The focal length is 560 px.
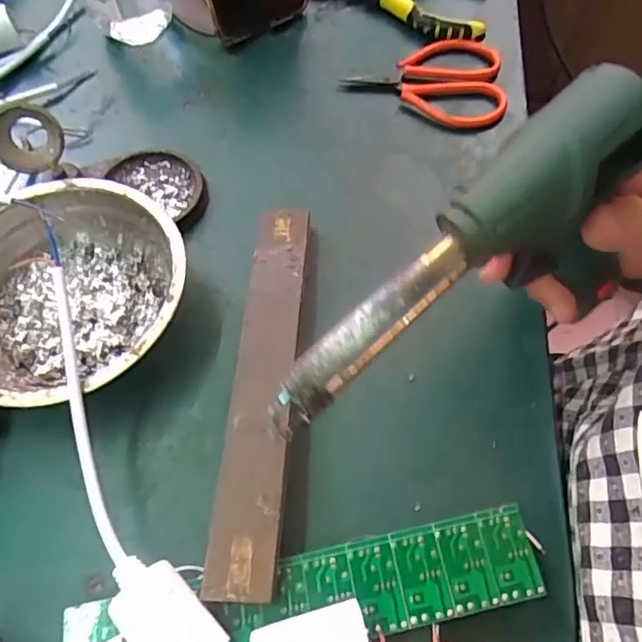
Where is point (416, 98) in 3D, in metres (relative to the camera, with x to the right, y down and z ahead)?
(0.069, -0.156, 0.386)

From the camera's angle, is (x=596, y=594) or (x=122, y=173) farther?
(x=122, y=173)

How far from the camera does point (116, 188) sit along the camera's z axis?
322mm

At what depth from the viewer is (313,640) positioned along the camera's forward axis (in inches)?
8.65

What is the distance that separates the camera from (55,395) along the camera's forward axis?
27.1 centimetres

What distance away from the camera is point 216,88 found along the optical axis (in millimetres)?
402

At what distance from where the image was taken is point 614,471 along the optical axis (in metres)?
0.227

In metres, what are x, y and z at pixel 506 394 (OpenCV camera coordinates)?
(0.101, 0.040, 0.298)

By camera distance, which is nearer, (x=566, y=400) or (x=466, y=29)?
(x=566, y=400)

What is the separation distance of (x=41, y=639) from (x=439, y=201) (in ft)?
1.025

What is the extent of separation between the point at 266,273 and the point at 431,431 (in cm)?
12.6

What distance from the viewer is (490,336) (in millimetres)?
315

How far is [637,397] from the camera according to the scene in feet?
0.736

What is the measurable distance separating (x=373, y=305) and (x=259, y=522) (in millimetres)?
116

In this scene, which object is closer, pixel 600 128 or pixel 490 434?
pixel 600 128

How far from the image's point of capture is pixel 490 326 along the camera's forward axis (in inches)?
12.44

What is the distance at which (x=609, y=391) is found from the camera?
0.302 metres

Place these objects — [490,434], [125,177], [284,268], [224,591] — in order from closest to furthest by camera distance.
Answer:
1. [224,591]
2. [490,434]
3. [284,268]
4. [125,177]

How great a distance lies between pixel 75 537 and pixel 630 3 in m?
0.964

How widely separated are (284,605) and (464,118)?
1.023 feet

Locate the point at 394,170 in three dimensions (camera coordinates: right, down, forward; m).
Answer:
(0.052, -0.103, 0.377)

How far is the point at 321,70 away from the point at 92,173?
0.175 metres

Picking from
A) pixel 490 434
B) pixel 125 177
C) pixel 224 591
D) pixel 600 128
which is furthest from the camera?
pixel 125 177
